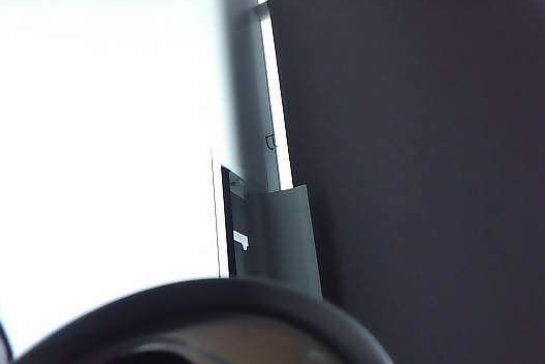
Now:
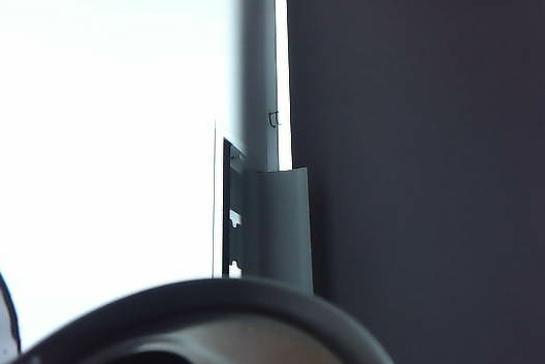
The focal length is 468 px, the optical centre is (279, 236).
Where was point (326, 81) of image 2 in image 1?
[317, 99]
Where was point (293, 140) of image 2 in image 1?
[291, 159]
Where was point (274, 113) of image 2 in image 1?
[270, 136]
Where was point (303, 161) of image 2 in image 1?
[303, 179]
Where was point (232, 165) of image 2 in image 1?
[233, 190]
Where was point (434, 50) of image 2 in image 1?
[417, 57]
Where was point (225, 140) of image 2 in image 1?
[223, 167]
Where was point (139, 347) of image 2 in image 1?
on the gripper
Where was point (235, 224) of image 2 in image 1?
[241, 247]
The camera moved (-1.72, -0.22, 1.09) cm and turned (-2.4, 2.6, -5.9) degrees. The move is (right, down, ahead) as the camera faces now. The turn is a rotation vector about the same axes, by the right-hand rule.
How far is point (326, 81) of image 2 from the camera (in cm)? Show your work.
Match in image 1: (317, 99)
Lens distortion: small
Without the rotation = (317, 99) rotated by (2.4, -2.6, 5.9) degrees = (311, 82)
Parallax in x = 311 - 326 = -15 px
Pixels from centre = 311 - 279 = 32 px
Depth = (focal length × move right - pixels from centre × move ahead) / parallax = (468 × (-1.72) - 32 × 1.09) / (-15) = (-804.96 - 34.88) / (-15) = -839.84 / (-15) = 56.0 cm
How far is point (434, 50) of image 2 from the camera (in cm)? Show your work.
Match in image 1: (417, 57)
Lens distortion: small
Without the rotation = (417, 57) rotated by (2.4, -2.6, 5.9) degrees = (415, 51)
Parallax in x = 415 - 434 = -19 px
Pixels from centre = 415 - 279 = 136 px
Depth = (focal length × move right - pixels from centre × move ahead) / parallax = (468 × (-1.72) - 136 × 1.09) / (-19) = (-804.96 - 148.24) / (-19) = -953.2 / (-19) = 50.2 cm
